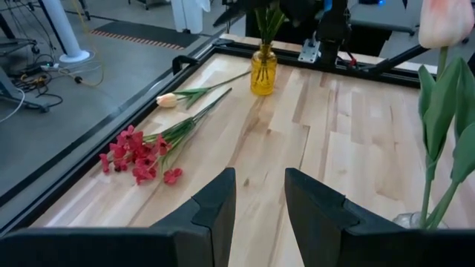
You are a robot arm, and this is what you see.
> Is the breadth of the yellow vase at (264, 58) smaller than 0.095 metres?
Yes.
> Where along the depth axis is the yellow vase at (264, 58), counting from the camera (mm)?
579 millimetres.
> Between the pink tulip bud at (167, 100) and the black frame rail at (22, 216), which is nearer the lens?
The black frame rail, I think.
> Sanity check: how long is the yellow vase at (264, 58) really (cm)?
Probably 12.3 centimetres.
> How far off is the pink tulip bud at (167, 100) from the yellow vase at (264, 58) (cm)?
That's roughly 25.1 centimetres.
